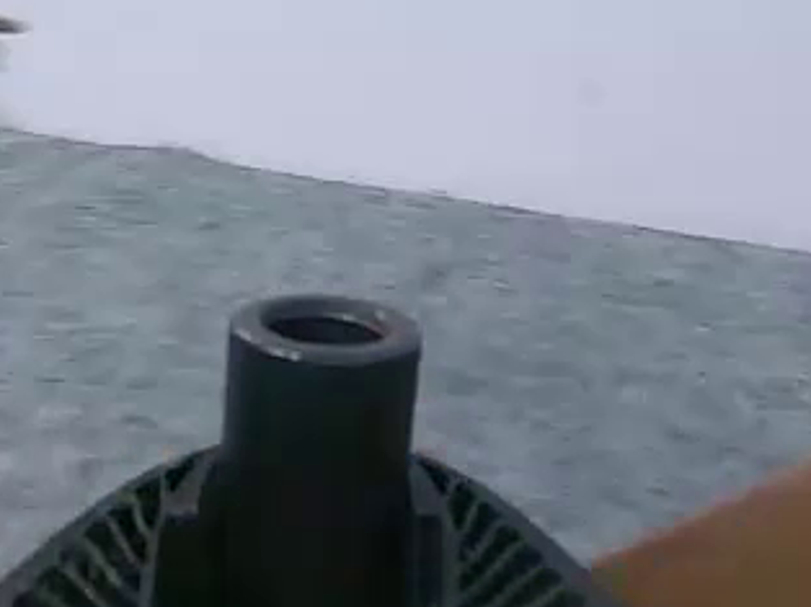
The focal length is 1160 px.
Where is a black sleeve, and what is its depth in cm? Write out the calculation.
Pixel: (313, 484)
Edges: (208, 476), (412, 513)
Size in the image = sqrt((412 - 208)**2 + (513 - 476)**2) = 207 px
Physical size ~ 2.2 cm
Depth = focal length * physical size / size in the image = 1160 * 2.2 / 207 = 12.3 cm
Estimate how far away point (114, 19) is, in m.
0.59
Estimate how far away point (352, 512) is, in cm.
11.8
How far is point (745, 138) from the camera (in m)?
0.49
